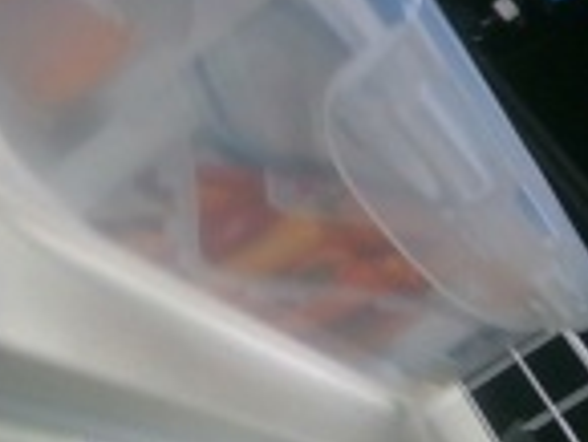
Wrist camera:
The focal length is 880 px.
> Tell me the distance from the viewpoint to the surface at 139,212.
14.2 centimeters
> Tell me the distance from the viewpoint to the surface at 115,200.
13.8 centimeters
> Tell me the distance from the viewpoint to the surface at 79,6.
13.0 centimeters
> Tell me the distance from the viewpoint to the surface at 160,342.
15.2 centimeters
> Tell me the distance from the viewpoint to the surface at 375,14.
12.2 centimeters
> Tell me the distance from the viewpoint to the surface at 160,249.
15.1 centimeters
